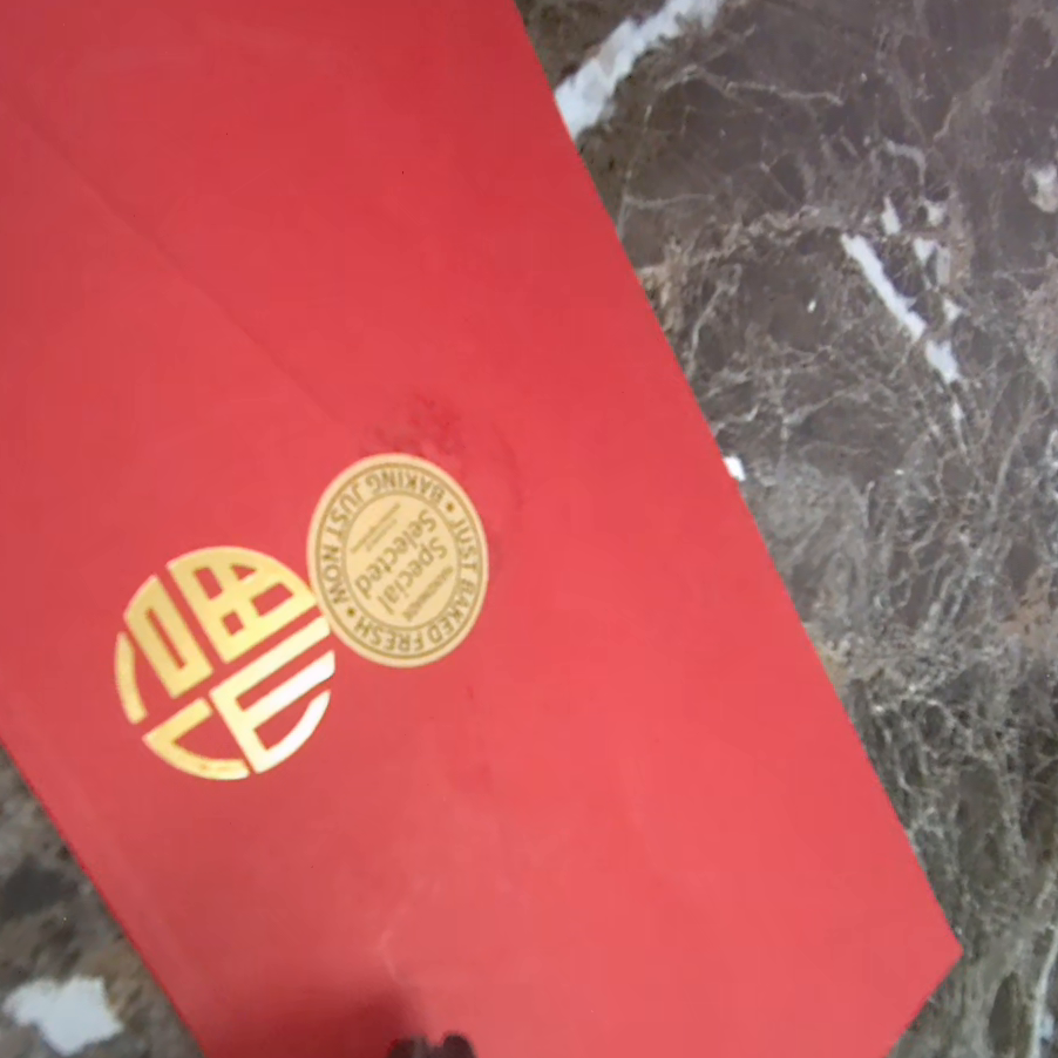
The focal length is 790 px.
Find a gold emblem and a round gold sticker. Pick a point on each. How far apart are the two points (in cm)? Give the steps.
Gold emblem: pixel (222, 662), depth ≈ 9.2 cm
Round gold sticker: pixel (399, 562), depth ≈ 10.3 cm
Difference in the image plane ≈ 2.3 cm
Depth difference = 10.3 − 9.2 = 1.1 cm
Distance = √(difference in the image plane² + depth difference²) = √(2.3² + 1.1²) = 2.5 cm
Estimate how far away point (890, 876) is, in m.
0.139
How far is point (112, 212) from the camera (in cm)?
9.2
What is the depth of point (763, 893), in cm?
12.5
